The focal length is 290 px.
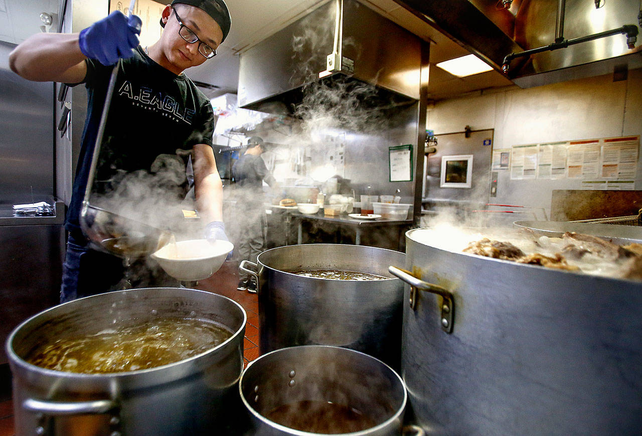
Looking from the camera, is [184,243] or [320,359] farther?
[184,243]

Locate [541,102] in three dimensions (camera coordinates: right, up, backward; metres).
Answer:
(3.63, 1.89, -4.78)

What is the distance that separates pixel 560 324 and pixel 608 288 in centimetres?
9

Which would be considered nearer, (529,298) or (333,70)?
(529,298)

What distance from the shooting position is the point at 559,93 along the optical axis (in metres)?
4.58

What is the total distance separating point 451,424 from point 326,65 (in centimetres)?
309

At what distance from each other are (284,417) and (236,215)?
437cm

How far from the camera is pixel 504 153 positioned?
522 cm

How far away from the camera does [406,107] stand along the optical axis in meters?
3.86

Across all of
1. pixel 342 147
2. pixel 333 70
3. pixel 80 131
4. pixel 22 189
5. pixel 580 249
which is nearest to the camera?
pixel 580 249

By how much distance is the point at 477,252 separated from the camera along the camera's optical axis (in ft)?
2.64

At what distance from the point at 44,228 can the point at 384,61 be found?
3453 mm

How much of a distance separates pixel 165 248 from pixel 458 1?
65.2 inches

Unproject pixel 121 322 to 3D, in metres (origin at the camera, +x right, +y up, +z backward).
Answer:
(-0.66, -0.34, -0.95)

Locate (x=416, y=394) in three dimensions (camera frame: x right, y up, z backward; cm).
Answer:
(26, -49, -80)

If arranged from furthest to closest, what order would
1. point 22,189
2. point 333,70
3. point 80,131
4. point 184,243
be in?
point 22,189, point 333,70, point 80,131, point 184,243

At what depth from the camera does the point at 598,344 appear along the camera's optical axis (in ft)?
1.56

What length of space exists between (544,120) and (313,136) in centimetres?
390

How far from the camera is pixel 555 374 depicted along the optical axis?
0.51 meters

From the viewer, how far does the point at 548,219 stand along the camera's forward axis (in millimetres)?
4543

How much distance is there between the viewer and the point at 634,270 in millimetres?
498

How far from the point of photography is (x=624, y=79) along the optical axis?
12.9 feet

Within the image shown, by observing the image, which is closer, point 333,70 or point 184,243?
point 184,243
